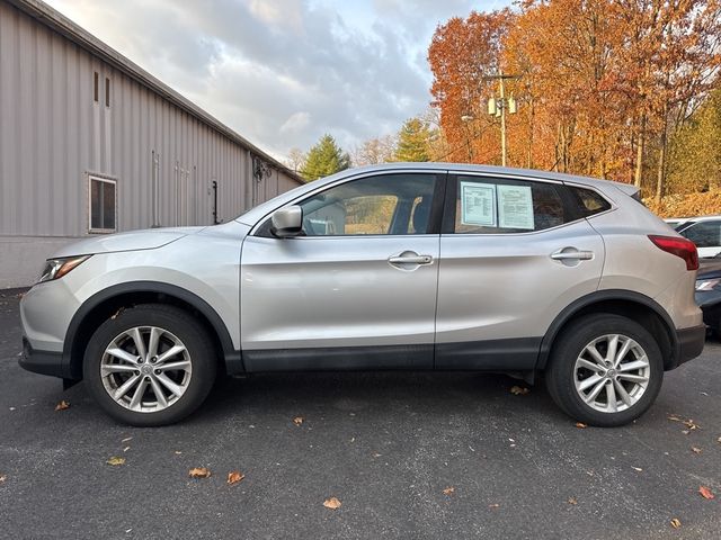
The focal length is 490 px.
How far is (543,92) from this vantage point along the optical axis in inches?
821

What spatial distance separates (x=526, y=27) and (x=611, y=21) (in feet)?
14.2

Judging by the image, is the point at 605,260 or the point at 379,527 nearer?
the point at 379,527

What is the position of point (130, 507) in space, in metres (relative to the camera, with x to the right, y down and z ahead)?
(-1.12, 1.16, 2.39)

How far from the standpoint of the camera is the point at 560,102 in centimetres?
1848

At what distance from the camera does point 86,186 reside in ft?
33.2

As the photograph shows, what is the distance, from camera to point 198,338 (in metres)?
3.18

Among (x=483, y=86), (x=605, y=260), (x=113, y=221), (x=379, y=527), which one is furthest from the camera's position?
(x=483, y=86)

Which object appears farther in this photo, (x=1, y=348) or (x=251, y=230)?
(x=1, y=348)

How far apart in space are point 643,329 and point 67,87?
10.5 meters

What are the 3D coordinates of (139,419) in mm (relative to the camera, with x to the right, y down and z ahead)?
(-1448, 976, 3207)

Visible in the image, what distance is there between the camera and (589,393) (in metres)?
3.35

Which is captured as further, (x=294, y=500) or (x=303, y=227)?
(x=303, y=227)

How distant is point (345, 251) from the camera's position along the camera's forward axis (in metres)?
3.19

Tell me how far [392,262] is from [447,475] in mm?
1304

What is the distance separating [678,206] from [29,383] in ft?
73.2

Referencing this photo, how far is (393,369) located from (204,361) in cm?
124

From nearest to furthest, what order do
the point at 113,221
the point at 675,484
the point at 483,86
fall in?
the point at 675,484 < the point at 113,221 < the point at 483,86

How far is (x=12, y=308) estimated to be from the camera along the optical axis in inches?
285

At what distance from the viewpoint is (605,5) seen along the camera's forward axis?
17281mm

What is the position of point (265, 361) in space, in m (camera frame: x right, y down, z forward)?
(-0.62, 0.60, 3.19)

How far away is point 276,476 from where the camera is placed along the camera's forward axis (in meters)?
2.70

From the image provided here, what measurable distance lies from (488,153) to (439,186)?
29.4 meters
